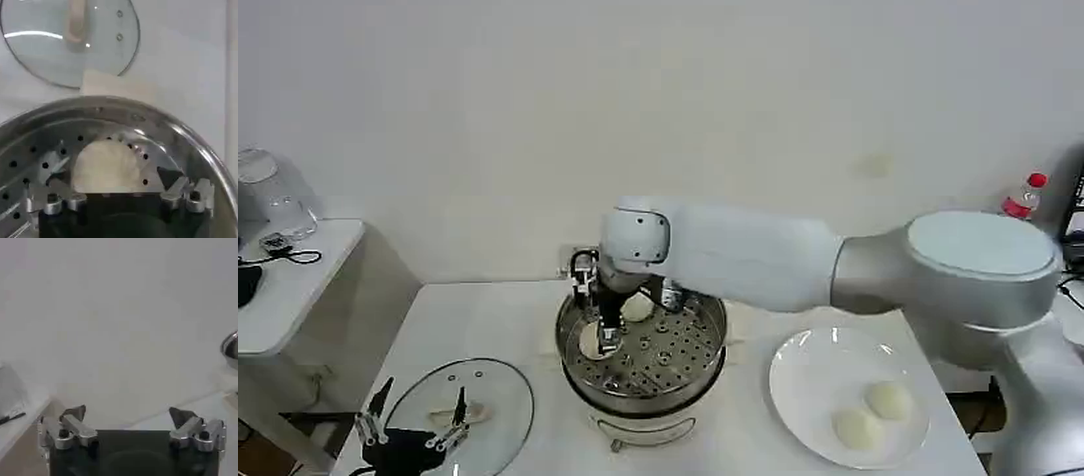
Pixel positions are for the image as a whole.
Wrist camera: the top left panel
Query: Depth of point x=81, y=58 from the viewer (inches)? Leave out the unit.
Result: 16.7
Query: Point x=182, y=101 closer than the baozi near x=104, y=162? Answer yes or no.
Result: No
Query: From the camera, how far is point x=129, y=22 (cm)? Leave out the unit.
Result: 47.6
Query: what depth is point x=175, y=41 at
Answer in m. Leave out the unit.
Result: 0.501
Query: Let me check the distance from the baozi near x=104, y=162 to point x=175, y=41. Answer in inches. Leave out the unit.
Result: 15.8
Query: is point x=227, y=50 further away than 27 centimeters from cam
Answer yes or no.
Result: Yes
